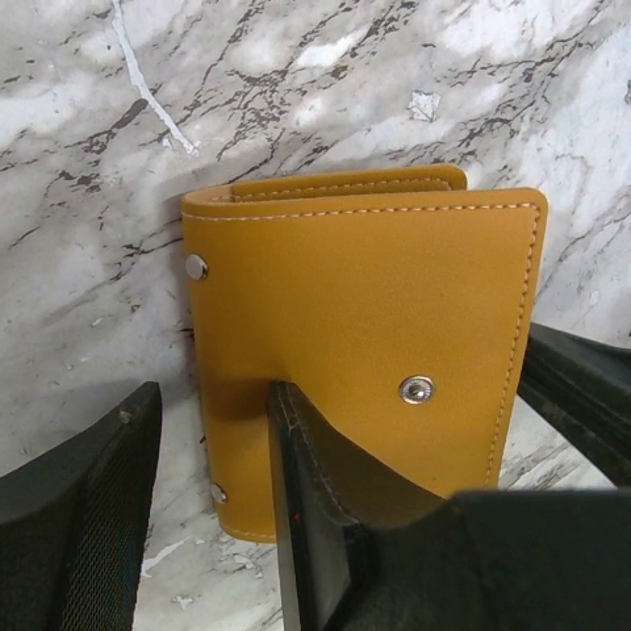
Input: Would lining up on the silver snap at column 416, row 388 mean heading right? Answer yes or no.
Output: Yes.
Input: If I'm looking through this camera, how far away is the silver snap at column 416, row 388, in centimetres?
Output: 14.5 centimetres.
